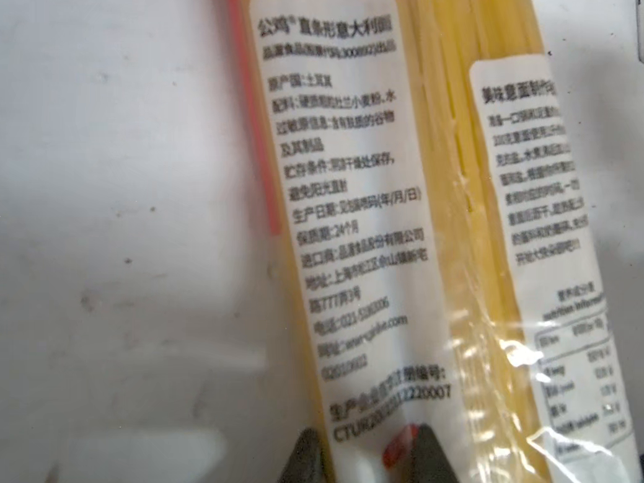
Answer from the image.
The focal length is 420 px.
Looking at this photo, what's the depth of the spot at pixel <349, 394>?
A) 3.5 inches
B) 7.3 inches
A
Range to the spot at pixel <9, 471>?
A) 1.5 inches
B) 0.3 inches
C) 3.3 inches
D) 0.7 inches
C
the camera and the spot at pixel <359, 169> more than 6.6 inches apart?
A) Yes
B) No
B
Tell me how far into the scene the spot at pixel <284, 413> sits, measured from the camera.
A) 4.2 inches
B) 2.4 inches
A
Given 1 inch, is the spot at pixel <442, 415> nearer the camera than that?
A) No
B) Yes
A
Pick the nearer of the spot at pixel <75, 439> and the spot at pixel <292, 439>.
A) the spot at pixel <75, 439>
B) the spot at pixel <292, 439>
A
